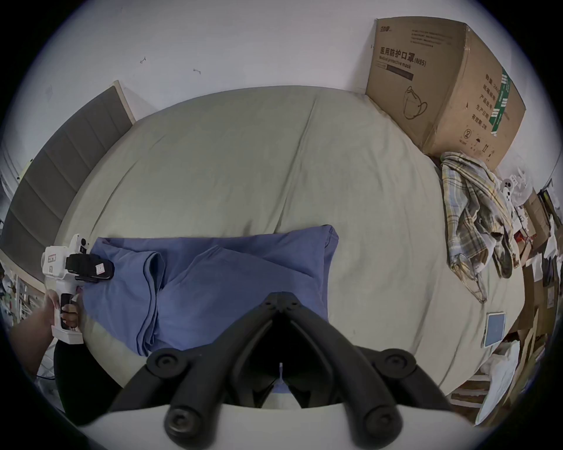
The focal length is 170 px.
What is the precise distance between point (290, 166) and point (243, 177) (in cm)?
9.0

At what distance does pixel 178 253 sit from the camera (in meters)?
0.21

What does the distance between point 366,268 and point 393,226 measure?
9.3cm

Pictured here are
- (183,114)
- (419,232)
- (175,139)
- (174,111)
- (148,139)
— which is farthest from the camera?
(174,111)

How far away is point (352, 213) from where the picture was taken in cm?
24.5

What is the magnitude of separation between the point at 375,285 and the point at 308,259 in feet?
0.32

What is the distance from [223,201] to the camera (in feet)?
0.86

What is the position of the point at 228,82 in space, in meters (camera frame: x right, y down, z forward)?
(-0.291, -0.786, 0.660)

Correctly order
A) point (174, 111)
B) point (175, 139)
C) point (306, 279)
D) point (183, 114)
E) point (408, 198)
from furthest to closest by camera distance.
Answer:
point (174, 111) → point (183, 114) → point (175, 139) → point (408, 198) → point (306, 279)

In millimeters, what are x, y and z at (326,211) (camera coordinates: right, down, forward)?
(70, -22, 248)

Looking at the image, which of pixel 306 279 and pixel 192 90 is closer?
pixel 306 279

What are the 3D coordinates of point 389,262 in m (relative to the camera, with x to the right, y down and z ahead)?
(0.156, 0.053, 0.203)

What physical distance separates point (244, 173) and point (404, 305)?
34.0 centimetres

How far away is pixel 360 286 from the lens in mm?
189

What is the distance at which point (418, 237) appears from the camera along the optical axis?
0.726 feet

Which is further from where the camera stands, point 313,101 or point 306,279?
point 313,101

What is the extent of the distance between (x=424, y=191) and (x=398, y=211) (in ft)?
0.41

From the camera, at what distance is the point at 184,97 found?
27.31 inches

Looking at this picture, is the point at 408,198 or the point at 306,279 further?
the point at 408,198

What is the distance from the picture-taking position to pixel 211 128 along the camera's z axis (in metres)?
0.42

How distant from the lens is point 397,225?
0.23 metres

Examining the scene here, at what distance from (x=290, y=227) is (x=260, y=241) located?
0.05m

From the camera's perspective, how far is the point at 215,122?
0.44 metres
